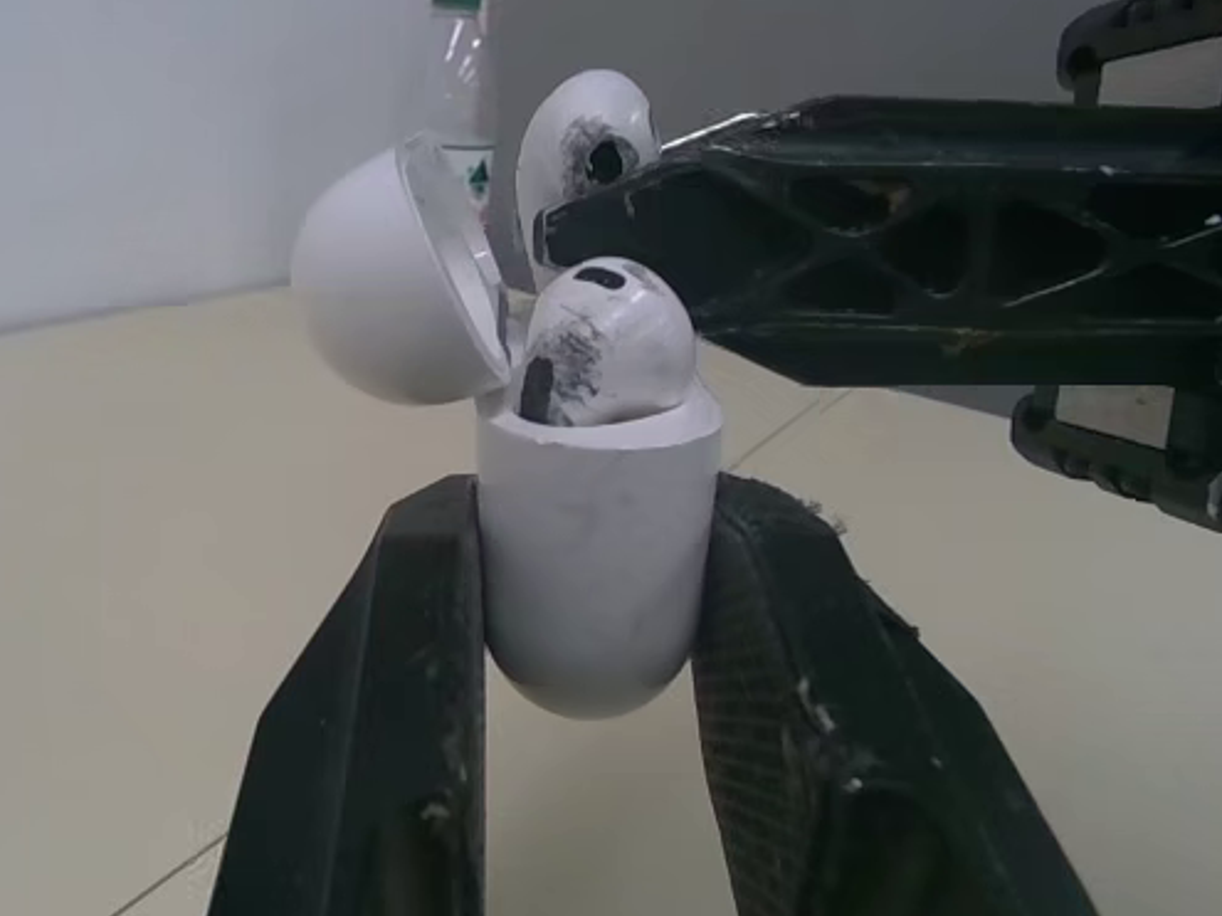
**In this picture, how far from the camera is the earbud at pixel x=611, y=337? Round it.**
Approx. 7 cm.

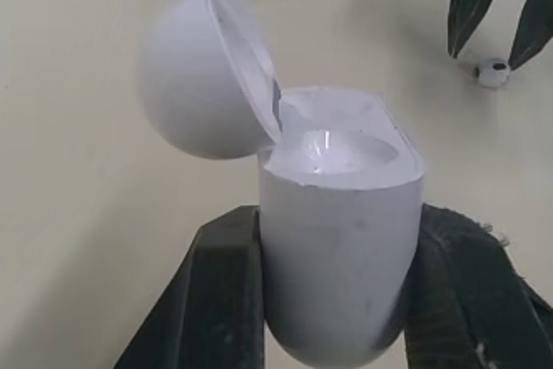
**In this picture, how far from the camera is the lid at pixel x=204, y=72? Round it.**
Approx. 7 cm.

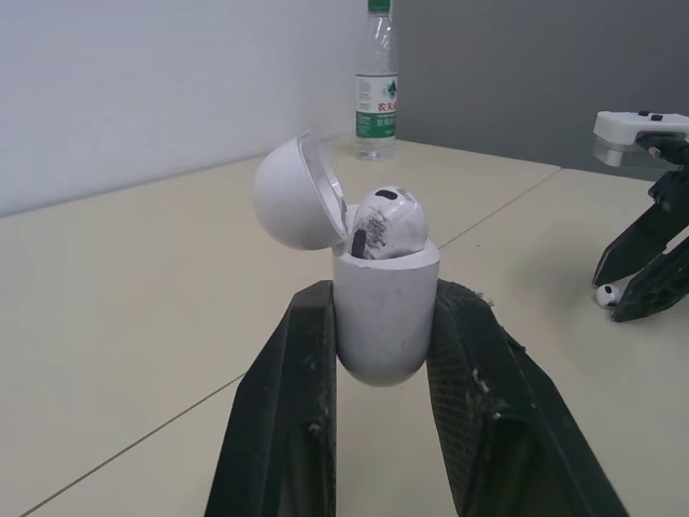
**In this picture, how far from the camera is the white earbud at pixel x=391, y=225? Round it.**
Approx. 7 cm.

